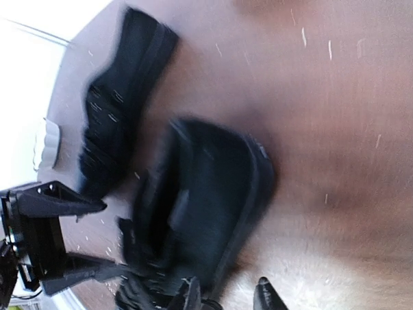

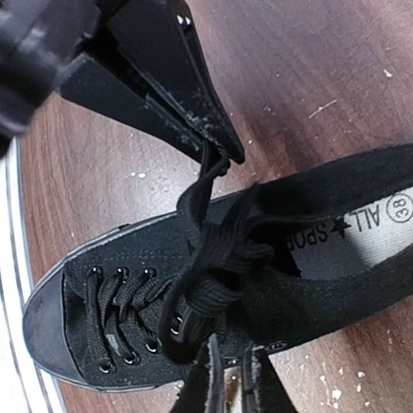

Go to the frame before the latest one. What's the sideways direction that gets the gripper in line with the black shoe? Left
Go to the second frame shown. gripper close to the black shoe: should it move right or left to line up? Right
